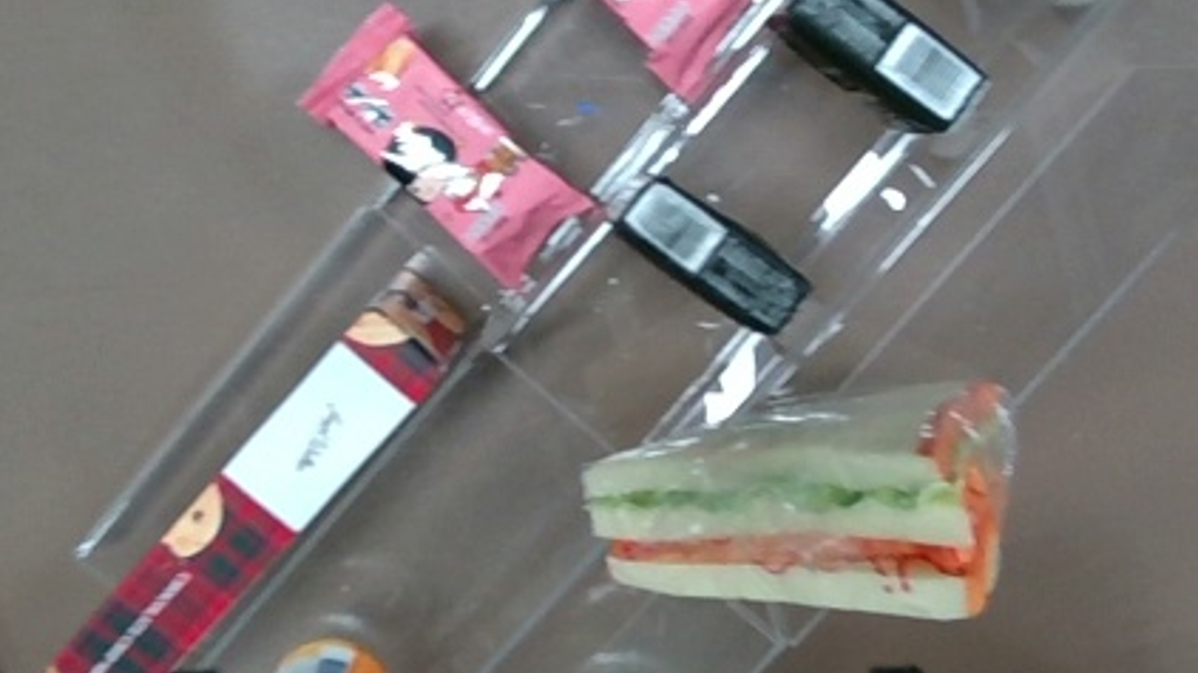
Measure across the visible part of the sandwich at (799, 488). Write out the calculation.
Actual size ≈ 6.9 cm
Edges: (799, 398), (799, 606)
Apparent size = 606 − 398 = 208 px
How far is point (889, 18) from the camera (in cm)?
38.0
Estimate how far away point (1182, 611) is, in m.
0.569
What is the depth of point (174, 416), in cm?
55.0
